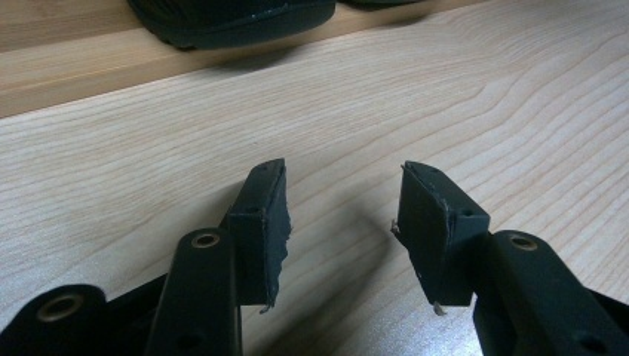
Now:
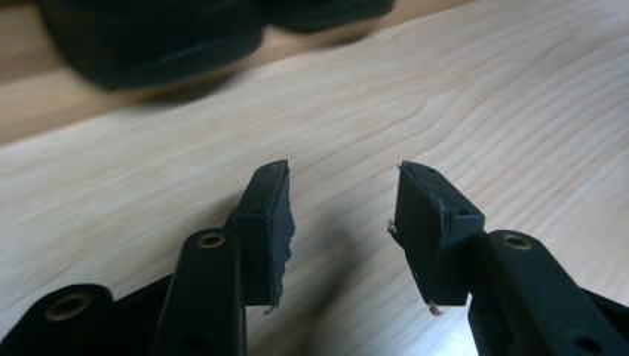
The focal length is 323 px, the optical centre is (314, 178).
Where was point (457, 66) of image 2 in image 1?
[514, 52]
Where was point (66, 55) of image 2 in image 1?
[147, 13]
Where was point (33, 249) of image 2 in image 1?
[121, 196]
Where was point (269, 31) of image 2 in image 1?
[338, 5]
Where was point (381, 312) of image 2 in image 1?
hidden
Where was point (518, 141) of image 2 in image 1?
[579, 127]
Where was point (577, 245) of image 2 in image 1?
out of view
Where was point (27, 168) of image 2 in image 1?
[109, 120]
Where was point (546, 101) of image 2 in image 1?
[605, 91]
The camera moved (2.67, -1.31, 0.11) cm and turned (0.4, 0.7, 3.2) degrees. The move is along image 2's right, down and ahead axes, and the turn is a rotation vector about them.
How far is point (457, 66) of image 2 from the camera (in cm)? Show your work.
Match in image 1: (514, 52)
Lens distortion: small
Corrected for the turn = (514, 52) rotated by (-0.4, -0.7, -3.2) degrees = (501, 45)
Parallax in x = 501 − 457 = 44 px
Pixels from centre = 501 − 314 = 187 px
Depth = (focal length × move right − pixels from centre × move ahead) ÷ parallax = (323 × 2.67 − 187 × 0.11) ÷ 44 = (862.41 − 20.57) ÷ 44 = 841.84 ÷ 44 = 19.1 cm
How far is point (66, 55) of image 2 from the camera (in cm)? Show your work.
Match in image 1: (147, 13)
Lens distortion: small
Corrected for the turn = (147, 13) rotated by (-0.4, -0.7, -3.2) degrees = (134, 24)
Parallax in x = 134 − 66 = 68 px
Pixels from centre = 134 − 314 = -180 px
Depth = (focal length × move right − pixels from centre × move ahead) ÷ parallax = (323 × 2.67 − (-180) × 0.11) ÷ 68 = (862.41 − (-19.8)) ÷ 68 = 882.21 ÷ 68 = 13.0 cm
